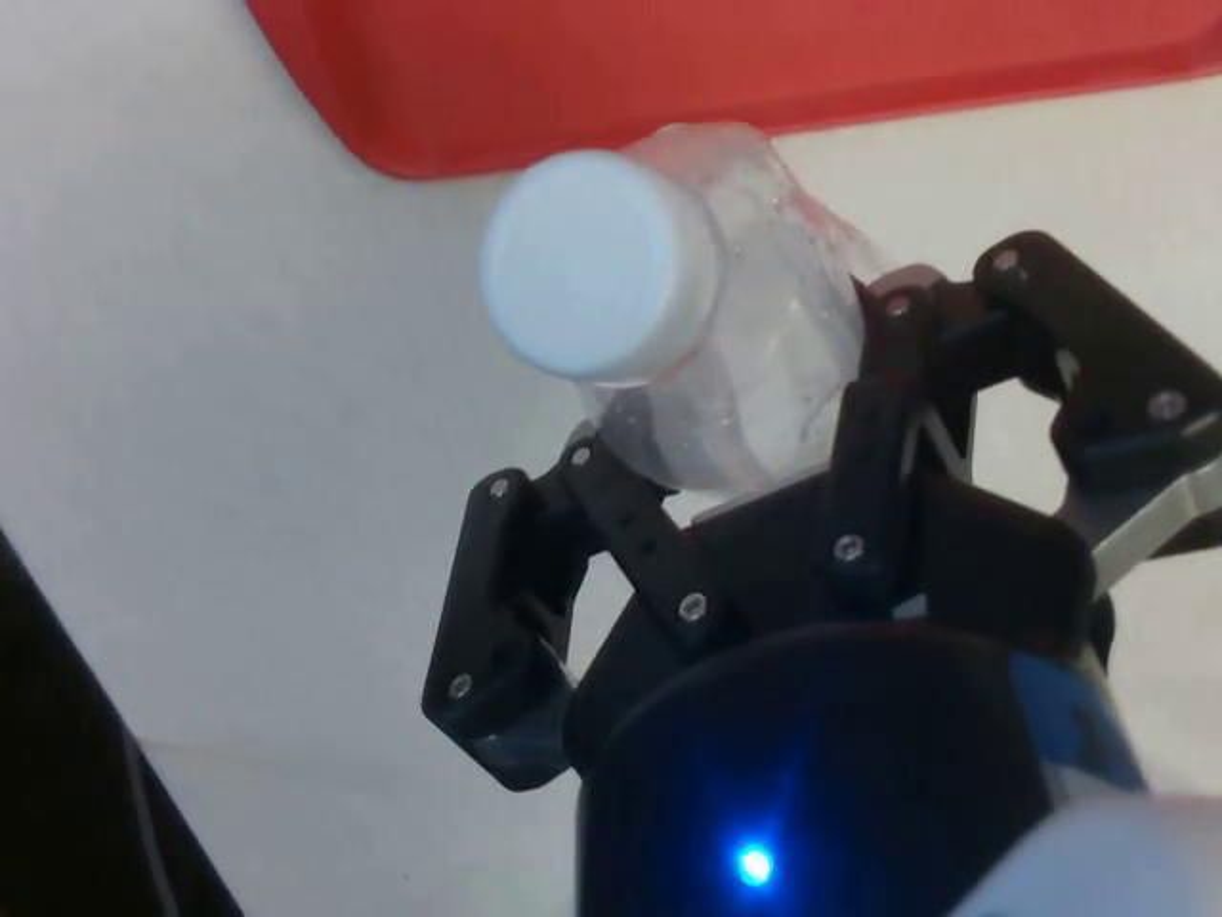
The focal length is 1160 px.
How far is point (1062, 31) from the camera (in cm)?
43.6
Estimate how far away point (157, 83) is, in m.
0.442
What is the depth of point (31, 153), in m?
0.458
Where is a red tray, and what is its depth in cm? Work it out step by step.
Pixel: (434, 86)
Endpoints: (302, 88), (1098, 88)
Span in pixels = 1098 - 302 = 796 px
Real span: about 29.6 cm
Depth = focal length * real span / span in pixels = 1160 * 29.6 / 796 = 43.1 cm
